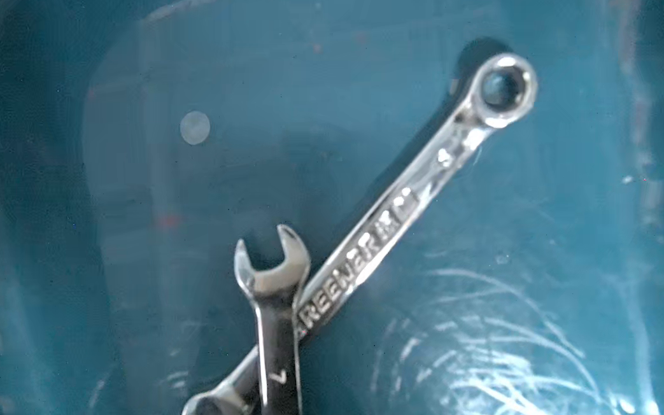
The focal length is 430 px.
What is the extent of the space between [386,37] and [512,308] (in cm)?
5.5

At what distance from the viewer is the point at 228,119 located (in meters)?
0.084

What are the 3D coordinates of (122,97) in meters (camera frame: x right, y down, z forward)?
(-0.041, -0.020, 0.083)

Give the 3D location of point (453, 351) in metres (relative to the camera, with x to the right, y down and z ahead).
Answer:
(0.025, 0.028, 0.088)

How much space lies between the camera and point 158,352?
8.5 cm

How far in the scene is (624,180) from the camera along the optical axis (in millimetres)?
84

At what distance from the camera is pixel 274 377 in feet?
0.270

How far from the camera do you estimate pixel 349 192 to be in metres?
0.084

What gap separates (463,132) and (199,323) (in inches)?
2.47

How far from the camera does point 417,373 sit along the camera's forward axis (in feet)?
0.283

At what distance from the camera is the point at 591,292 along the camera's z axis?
0.285 ft

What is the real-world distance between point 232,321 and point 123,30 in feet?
0.187

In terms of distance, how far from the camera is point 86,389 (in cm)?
8.7

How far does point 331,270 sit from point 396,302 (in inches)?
0.57

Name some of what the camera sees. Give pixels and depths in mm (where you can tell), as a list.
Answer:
- storage box [625, 267]: 86 mm
- ring-ended combination wrench [374, 237]
